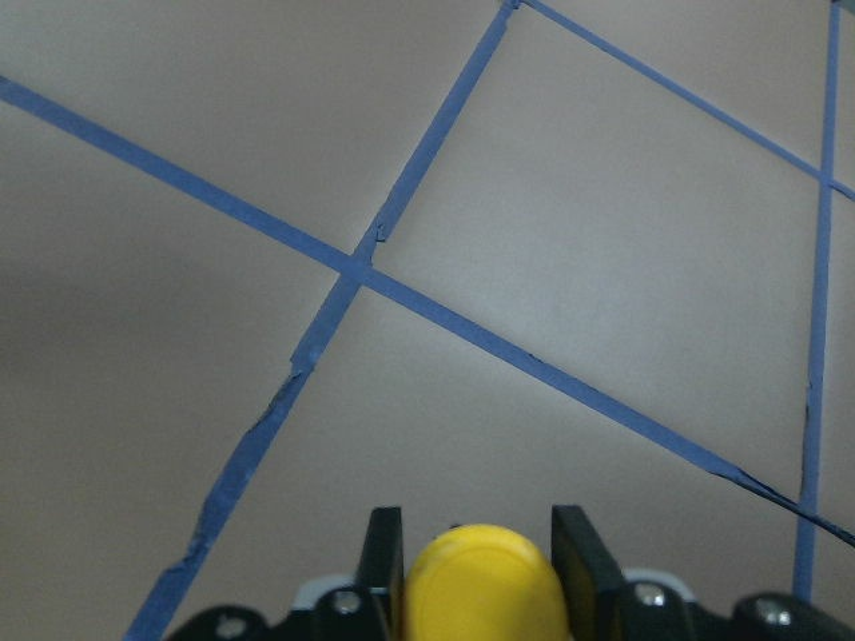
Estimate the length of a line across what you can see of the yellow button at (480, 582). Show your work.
Actual span ≈ 3.0 cm
Edges: (406, 582), (559, 582)
Span in the image = 559 - 406 = 153 px
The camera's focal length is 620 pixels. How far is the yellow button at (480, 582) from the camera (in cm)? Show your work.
Depth = focal length × actual span / span in the image = 620 × 3.0 / 153 = 12.2 cm
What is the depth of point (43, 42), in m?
0.27
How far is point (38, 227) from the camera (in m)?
0.23
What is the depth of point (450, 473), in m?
0.25
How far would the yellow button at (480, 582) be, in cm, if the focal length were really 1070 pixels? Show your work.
Depth = focal length × actual span / span in the image = 1070 × 3.0 / 153 = 21.0 cm
